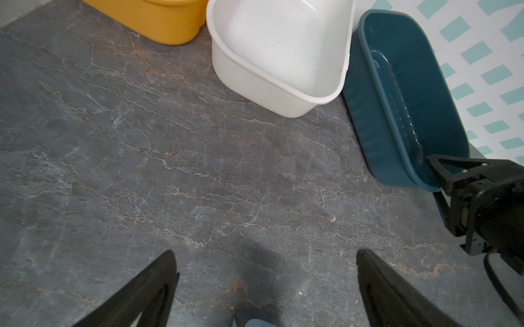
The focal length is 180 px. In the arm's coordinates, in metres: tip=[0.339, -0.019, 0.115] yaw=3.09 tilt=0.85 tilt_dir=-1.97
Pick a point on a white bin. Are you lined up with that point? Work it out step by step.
White bin: at (281, 50)
Spot straight below the gripper: (227, 242)
Offset right in the image ~ 0.063 m
Offset up in the image ~ 0.252 m
Image right, in the arm's axes = (cos(yaw), sin(yaw)) = (cos(3.09), sin(3.09)) = (-0.999, 0.052)
Image up, in the arm's axes = (-sin(yaw), cos(yaw)) = (-0.052, -0.999)
Move = offset right * image right + offset up * image up = 0.063 * (-0.999, 0.052) + 0.252 * (-0.052, -0.999) = (-0.076, -0.248) m
Target = tip + move = (0.339, -0.019) + (-0.076, -0.248) = (0.263, -0.267) m
Distance to move = sqrt((-0.076)**2 + (-0.248)**2) = 0.259 m
Lined up (within 0.02 m)? 0.259 >= 0.02, so no
